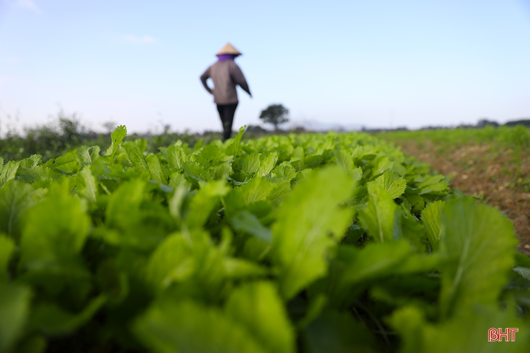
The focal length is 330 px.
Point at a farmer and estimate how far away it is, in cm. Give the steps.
Pixel: (226, 85)
Edges: (226, 140), (227, 42)
Span in pixels = sqrt((227 - 226)**2 + (140 - 42)**2) = 98 px
Physical span ~ 139.0 cm
Depth = focal length * physical span / span in pixels = 330 * 139.0 / 98 = 468.1 cm
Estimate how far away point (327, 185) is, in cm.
103.5
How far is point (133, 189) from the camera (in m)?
1.110
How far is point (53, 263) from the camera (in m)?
1.029
